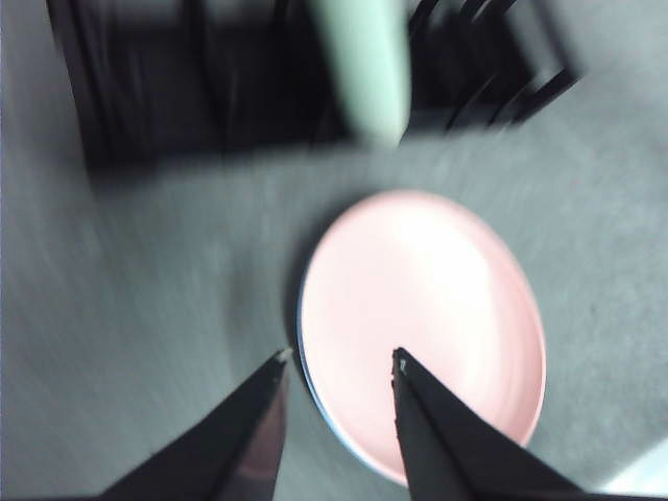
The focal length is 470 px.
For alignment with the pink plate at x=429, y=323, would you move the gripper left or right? Right
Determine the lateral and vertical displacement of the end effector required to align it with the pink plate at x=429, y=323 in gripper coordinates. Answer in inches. Right: 2.7 inches / down: 4.4 inches
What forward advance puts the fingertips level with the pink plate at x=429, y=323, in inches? Approx. 8.9 inches
